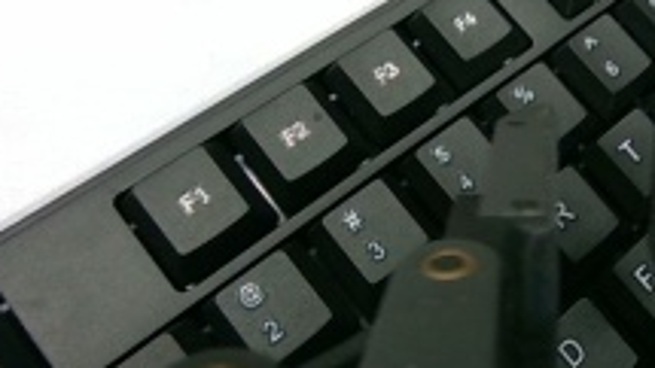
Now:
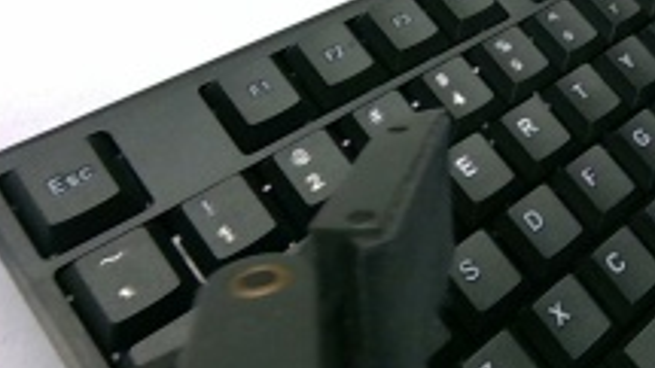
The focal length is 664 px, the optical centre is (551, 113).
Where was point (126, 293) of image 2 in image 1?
out of view
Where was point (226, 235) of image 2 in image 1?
out of view
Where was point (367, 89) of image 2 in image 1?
[342, 176]
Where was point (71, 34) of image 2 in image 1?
out of view
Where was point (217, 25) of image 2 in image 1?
[157, 75]
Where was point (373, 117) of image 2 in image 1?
[350, 222]
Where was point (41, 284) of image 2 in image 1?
out of view
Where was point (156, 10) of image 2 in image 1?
[77, 61]
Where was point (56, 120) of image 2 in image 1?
out of view
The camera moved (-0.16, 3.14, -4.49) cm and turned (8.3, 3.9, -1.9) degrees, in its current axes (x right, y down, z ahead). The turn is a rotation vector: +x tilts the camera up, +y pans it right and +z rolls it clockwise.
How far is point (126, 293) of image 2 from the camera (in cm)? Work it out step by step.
In image 1: out of view, so can't triangulate
Estimated depth ~ 11.6 cm
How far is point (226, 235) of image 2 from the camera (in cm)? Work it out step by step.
In image 1: out of view, so can't triangulate
Estimated depth ~ 12.6 cm
